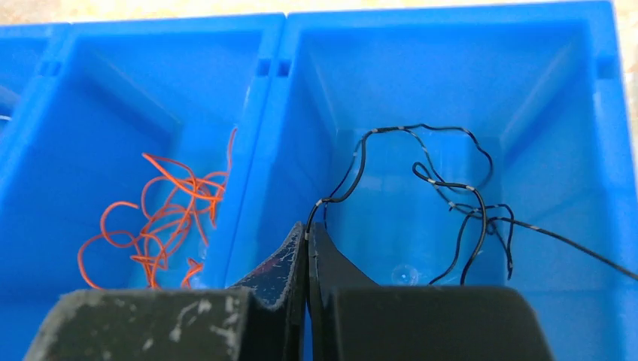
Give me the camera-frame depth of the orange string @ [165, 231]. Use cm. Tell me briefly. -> The depth of the orange string @ [165, 231] is 27.1 centimetres.
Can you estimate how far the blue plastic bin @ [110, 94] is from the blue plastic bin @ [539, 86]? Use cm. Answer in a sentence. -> The distance of the blue plastic bin @ [539, 86] from the blue plastic bin @ [110, 94] is about 28.6 centimetres.
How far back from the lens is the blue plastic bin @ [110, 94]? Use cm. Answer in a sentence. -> From the lens, the blue plastic bin @ [110, 94] is about 24.2 centimetres away.
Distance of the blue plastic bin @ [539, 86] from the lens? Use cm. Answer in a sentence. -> Along the camera's viewing axis, the blue plastic bin @ [539, 86] is 17.7 centimetres out.
